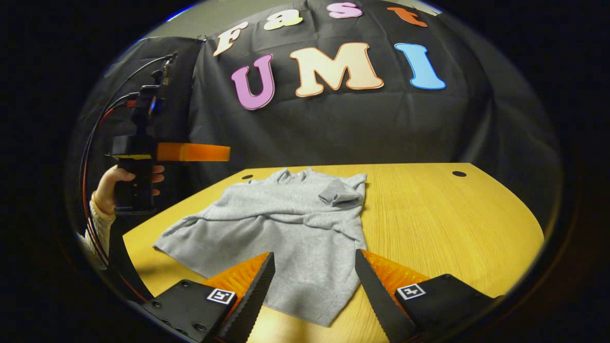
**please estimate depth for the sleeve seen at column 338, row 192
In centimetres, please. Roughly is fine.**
Approximately 37 cm.

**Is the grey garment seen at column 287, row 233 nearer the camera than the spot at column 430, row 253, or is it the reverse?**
The spot at column 430, row 253 is closer.

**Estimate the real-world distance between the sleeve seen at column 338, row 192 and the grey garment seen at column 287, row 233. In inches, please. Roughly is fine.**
The distance is about 6 in.

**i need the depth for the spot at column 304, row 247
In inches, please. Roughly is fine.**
Around 10 in.

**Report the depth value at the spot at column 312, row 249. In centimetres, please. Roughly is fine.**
I'd estimate 24 cm.

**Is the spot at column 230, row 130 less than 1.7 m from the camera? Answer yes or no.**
Yes.

